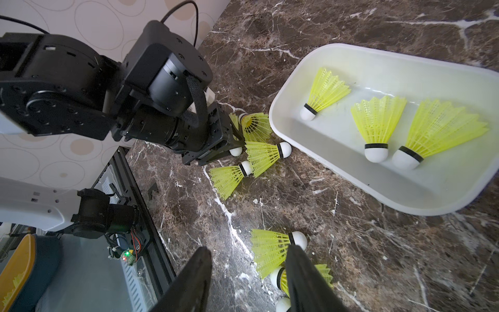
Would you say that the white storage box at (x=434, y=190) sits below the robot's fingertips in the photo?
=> no
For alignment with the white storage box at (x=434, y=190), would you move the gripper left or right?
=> right
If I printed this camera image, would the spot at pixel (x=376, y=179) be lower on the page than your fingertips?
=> no
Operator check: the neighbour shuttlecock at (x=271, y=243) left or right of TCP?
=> right
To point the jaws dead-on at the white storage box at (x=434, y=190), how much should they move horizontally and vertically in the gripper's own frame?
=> right: 22.5 cm, down: 4.3 cm
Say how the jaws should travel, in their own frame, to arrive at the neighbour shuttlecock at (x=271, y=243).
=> right: 3.1 cm, down: 12.8 cm, forward: 10.8 cm
